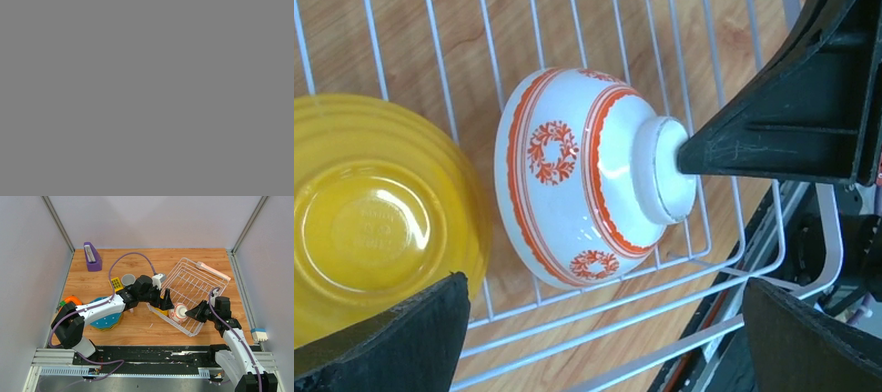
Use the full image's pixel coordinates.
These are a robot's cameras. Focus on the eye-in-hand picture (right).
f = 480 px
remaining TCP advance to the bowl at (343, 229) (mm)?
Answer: Roughly 29 mm
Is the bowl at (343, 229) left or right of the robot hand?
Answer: Left
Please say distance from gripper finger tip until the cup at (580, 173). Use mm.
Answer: Roughly 66 mm
